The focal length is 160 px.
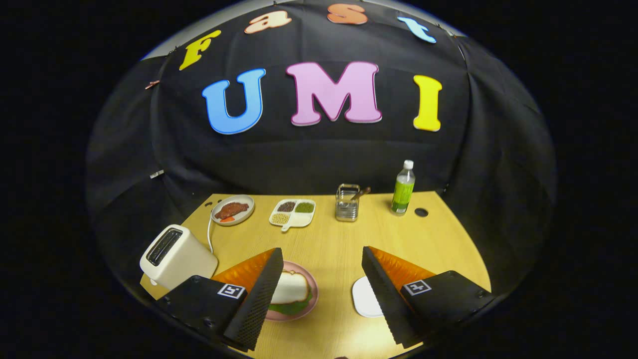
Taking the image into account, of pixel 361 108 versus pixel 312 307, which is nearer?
pixel 312 307

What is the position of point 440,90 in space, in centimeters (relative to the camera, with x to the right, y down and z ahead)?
(53.5, -50.5, 46.9)

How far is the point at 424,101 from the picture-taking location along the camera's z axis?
0.51 meters

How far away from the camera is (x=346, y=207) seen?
0.52m

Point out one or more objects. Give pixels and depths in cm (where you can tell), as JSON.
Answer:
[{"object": "wooden table", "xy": [349, 239], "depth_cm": 45.8}, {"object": "toaster", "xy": [176, 257]}]

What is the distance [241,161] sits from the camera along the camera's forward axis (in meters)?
0.69

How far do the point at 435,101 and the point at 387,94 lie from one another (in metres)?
0.25

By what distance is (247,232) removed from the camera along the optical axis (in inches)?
19.89

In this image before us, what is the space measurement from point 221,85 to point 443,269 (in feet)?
3.65

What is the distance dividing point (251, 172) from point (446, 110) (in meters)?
1.00

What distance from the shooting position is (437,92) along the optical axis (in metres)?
0.48

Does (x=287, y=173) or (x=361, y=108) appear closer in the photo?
(x=361, y=108)

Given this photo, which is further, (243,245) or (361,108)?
(361,108)

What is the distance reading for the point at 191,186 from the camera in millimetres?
797

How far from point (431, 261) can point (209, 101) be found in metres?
1.09

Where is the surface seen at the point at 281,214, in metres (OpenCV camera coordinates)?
(-0.155, 0.117, 0.579)

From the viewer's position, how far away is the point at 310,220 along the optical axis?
0.54 metres

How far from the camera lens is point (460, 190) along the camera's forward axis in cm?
70.0
